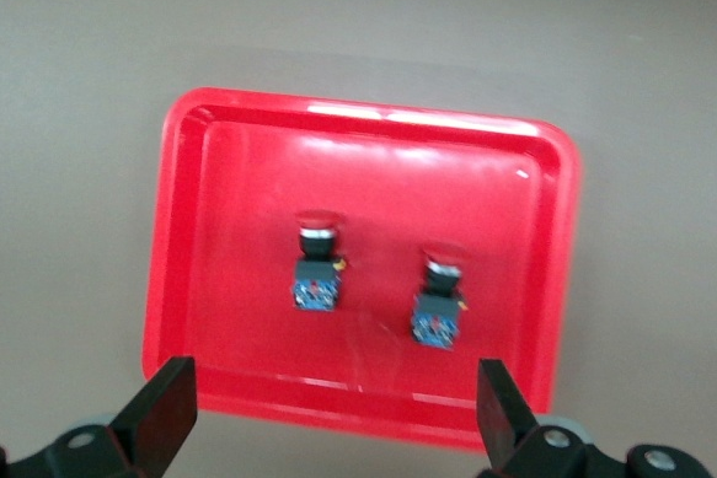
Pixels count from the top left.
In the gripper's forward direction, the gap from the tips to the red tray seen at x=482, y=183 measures 23.3 centimetres.
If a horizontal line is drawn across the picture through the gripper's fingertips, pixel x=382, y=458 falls below it.
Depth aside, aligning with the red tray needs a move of 10.4 centimetres to the right and 4.6 centimetres up.
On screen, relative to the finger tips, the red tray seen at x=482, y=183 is higher.
